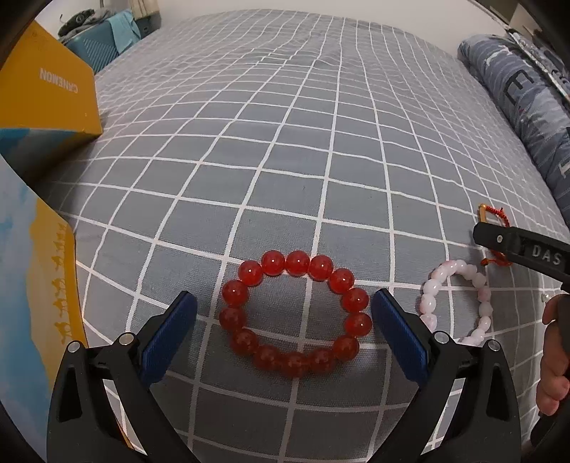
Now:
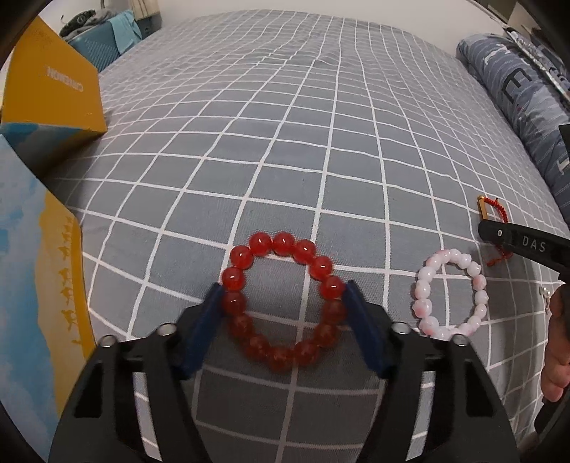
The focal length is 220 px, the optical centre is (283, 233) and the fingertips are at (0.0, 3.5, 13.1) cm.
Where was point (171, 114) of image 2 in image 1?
[168, 116]
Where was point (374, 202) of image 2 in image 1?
[377, 210]
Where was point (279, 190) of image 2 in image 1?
[278, 197]
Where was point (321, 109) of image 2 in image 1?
[322, 111]
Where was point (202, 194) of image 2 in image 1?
[198, 202]
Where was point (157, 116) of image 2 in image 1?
[153, 118]
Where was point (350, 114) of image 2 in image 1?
[352, 116]
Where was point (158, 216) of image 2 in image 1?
[152, 224]
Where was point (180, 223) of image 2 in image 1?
[174, 232]
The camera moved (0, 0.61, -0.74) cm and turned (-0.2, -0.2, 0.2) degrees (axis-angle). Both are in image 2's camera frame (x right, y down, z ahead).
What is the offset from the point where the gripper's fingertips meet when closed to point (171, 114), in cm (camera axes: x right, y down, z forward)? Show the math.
Same point in image 1: (168, 116)
Lens distortion: too large to triangulate
Depth ≈ 21.4 cm
Right of the camera ≈ -13.6 cm
Down from the camera ≈ -14.6 cm
From the fingertips = (right, down, depth) - fingertips = (-13.6, -14.6, 21.4) - (0.0, 3.5, 13.1) = (-13.6, -18.1, 8.3) cm
Would the fingertips close on that exact spot? no
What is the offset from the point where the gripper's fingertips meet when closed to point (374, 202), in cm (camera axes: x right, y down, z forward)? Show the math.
Same point in image 1: (377, 210)
Lens distortion: small
Without the rotation = (377, 210) rotated by (0.2, 0.2, -0.2) degrees = (378, 209)
Parallax in y = 209 - 202 = 7 px, too small to triangulate
Depth ≈ 15.0 cm
Right of the camera ≈ 6.7 cm
Down from the camera ≈ -2.3 cm
From the fingertips = (right, down, depth) - fingertips = (6.7, -2.3, 15.0) - (0.0, 3.5, 13.1) = (6.7, -5.8, 1.9) cm
Would the fingertips close on that exact spot? no
